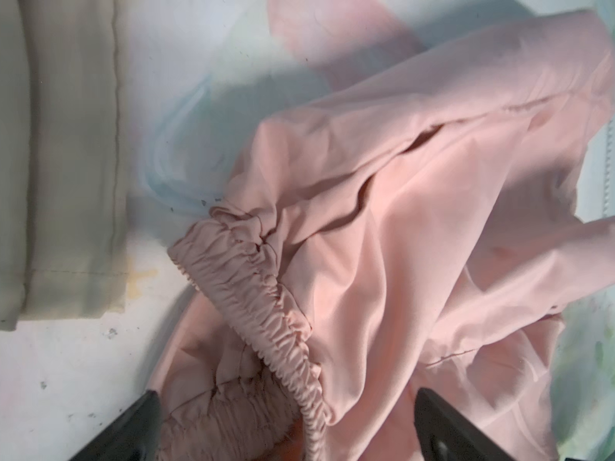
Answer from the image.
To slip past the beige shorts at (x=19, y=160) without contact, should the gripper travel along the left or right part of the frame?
right
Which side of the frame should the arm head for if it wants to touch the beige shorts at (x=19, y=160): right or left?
left
